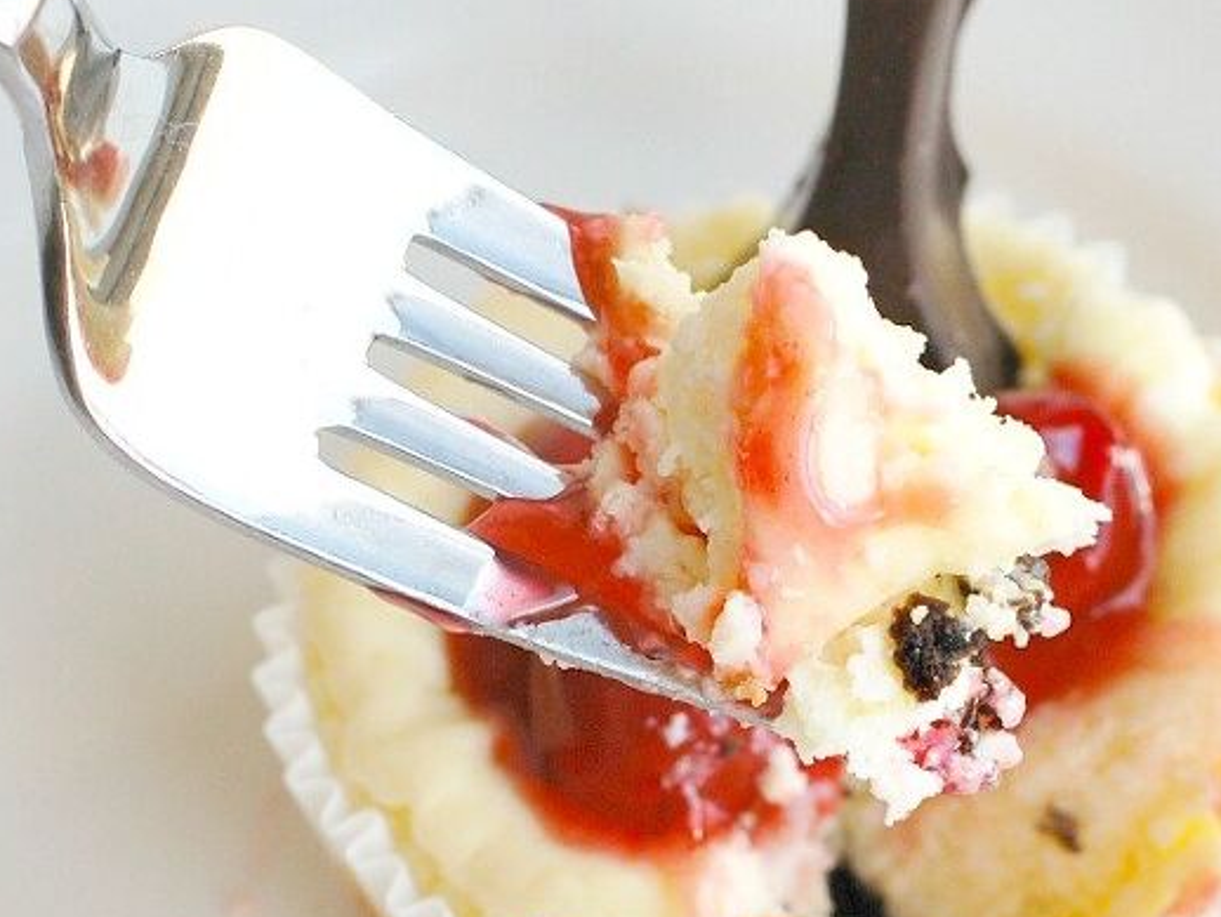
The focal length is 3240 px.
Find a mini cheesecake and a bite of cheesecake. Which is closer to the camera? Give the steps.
Mini cheesecake: at (788, 871), depth ≈ 21.0 cm
Bite of cheesecake: at (821, 503), depth ≈ 17.1 cm
Compare the depths: 17.1 < 21.0
Answer: bite of cheesecake
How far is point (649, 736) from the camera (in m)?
0.201
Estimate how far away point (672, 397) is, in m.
0.179
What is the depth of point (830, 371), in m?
0.172
